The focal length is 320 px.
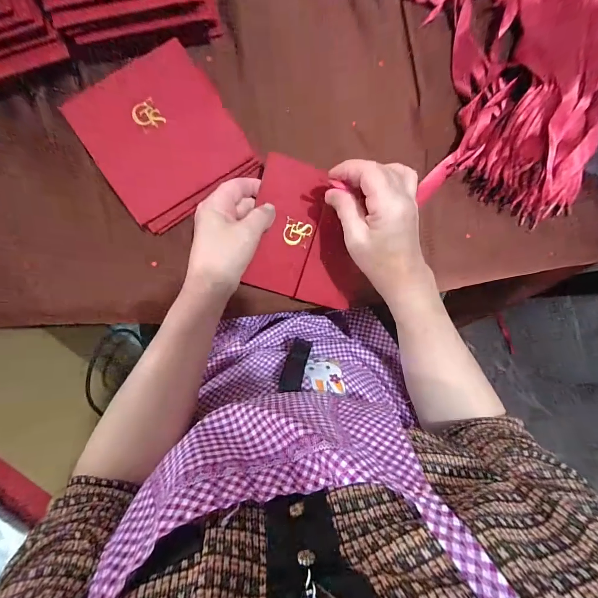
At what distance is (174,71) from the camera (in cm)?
33.6

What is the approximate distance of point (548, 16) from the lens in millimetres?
387

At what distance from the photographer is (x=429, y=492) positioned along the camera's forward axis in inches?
7.60

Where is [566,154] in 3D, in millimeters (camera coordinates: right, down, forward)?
(316, -171, 380)

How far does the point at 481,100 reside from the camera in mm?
387

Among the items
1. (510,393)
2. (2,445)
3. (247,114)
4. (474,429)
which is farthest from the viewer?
(510,393)

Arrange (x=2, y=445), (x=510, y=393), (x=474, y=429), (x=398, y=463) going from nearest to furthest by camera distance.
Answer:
(x=398, y=463)
(x=474, y=429)
(x=2, y=445)
(x=510, y=393)

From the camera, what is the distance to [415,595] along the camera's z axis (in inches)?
5.84

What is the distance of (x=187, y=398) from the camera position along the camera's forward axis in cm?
29.6

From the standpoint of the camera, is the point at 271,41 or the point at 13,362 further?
the point at 13,362

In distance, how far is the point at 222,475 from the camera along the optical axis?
0.21 meters

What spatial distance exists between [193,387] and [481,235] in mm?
375

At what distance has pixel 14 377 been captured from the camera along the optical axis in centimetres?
70.0

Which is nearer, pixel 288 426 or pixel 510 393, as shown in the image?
pixel 288 426

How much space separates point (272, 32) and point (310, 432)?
0.44 meters

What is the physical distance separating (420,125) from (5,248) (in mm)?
500

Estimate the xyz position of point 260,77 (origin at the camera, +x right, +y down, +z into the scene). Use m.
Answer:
(-0.045, -0.259, 0.377)

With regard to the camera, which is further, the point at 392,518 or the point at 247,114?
the point at 247,114

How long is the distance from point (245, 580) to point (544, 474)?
0.22m

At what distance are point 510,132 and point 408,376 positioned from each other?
0.31 m

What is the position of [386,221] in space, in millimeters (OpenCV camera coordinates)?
(72, -63, 264)

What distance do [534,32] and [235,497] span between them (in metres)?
0.58

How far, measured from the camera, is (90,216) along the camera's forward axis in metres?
0.37
